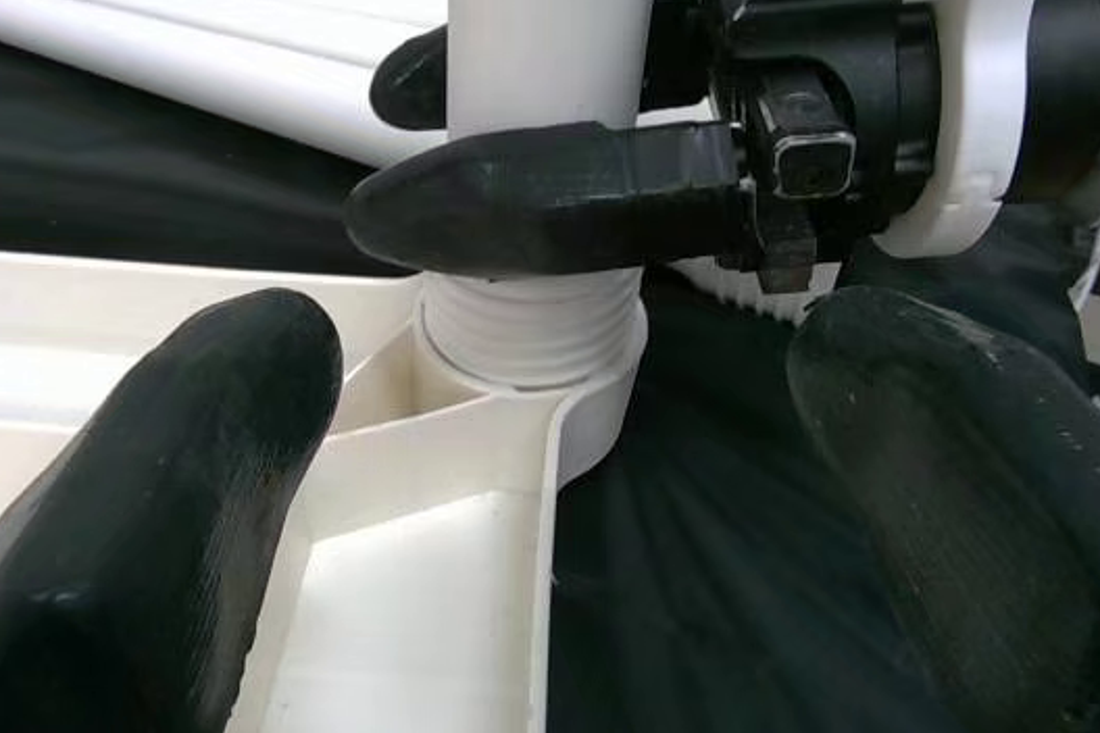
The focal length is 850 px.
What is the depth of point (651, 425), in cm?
23.7
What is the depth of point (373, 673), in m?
0.169
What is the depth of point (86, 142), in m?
0.337
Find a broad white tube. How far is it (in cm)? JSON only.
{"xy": [296, 94], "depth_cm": 31.2}
